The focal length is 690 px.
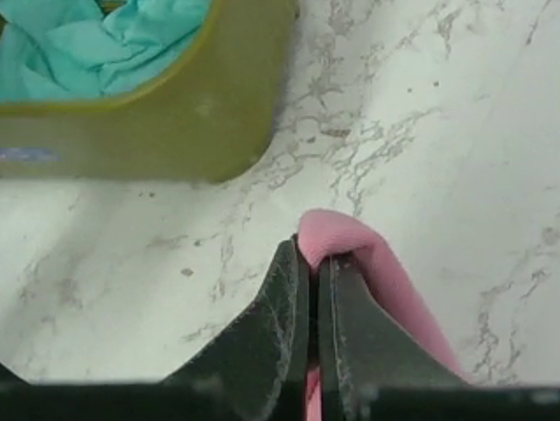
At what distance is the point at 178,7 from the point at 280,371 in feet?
1.790

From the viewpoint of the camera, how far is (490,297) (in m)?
0.475

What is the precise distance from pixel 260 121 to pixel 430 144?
13.9 cm

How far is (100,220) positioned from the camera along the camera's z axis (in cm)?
62.3

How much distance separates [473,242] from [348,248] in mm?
378

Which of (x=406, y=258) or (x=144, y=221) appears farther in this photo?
(x=144, y=221)

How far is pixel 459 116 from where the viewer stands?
1.771 ft

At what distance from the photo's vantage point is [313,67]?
61.0 centimetres

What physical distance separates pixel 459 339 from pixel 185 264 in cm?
22.9

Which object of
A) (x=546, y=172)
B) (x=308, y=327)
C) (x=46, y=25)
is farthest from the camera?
(x=46, y=25)

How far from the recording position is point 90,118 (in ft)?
1.525

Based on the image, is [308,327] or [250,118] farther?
[250,118]

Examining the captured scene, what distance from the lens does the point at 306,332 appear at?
0.323ft

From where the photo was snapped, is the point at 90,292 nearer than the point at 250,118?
No

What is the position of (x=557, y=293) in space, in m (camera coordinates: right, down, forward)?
(0.189, 0.057, 0.461)

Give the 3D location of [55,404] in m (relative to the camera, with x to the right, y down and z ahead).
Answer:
(-0.011, 0.010, 0.035)

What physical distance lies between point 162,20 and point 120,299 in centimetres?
23.9

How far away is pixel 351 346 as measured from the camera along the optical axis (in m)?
0.090

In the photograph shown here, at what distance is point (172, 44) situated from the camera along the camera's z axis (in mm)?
602

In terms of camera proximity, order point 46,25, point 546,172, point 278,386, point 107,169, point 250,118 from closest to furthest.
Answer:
point 278,386 → point 546,172 → point 250,118 → point 107,169 → point 46,25

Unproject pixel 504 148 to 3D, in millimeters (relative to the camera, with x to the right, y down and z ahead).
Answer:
(173, -48, 516)

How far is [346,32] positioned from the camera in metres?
0.613

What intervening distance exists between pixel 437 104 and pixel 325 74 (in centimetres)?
10.8
